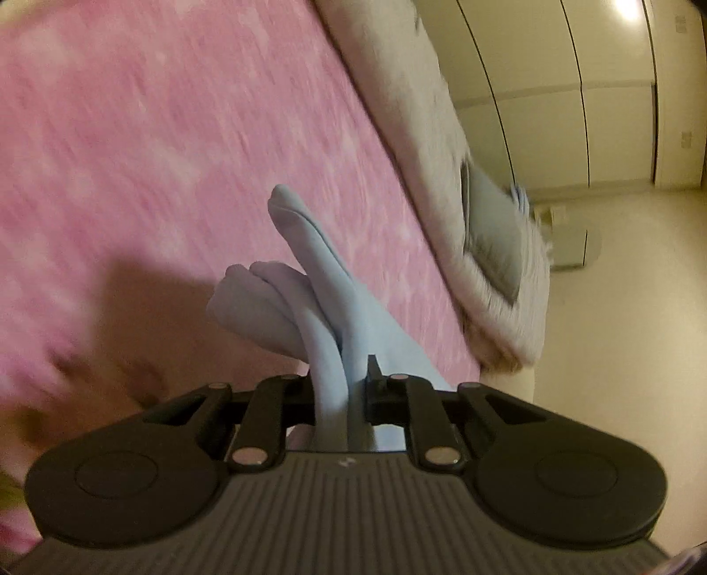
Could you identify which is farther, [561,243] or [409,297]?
[561,243]

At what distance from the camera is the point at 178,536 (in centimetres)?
3.6

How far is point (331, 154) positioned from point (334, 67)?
0.652 ft

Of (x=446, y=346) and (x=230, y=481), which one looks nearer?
(x=230, y=481)

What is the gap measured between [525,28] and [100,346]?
2.26 metres

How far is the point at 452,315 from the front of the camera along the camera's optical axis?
3.617ft

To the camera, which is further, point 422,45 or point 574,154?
point 574,154

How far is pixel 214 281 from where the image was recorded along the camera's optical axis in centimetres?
30.0

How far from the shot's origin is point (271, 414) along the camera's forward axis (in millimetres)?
79

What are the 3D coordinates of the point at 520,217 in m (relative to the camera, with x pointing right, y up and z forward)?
(0.756, 0.294, 1.288)

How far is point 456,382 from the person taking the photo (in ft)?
3.71

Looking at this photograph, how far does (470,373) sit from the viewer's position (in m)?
1.35

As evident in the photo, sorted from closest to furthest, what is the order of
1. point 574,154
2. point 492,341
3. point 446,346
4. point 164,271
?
1. point 164,271
2. point 446,346
3. point 492,341
4. point 574,154

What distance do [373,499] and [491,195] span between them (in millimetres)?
1186

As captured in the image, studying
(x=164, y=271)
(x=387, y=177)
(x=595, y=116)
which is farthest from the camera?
(x=595, y=116)

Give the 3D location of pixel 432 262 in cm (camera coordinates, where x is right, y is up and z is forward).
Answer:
(24.3, 6.5, 92.7)

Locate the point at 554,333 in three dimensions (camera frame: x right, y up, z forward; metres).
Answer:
(1.227, -0.288, 1.680)

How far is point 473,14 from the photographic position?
1.33 m

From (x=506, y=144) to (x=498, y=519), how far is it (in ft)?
8.14

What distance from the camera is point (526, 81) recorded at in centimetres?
157.7

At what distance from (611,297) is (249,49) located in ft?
7.40

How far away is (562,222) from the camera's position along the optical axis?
6.916ft

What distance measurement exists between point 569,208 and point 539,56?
122.8cm
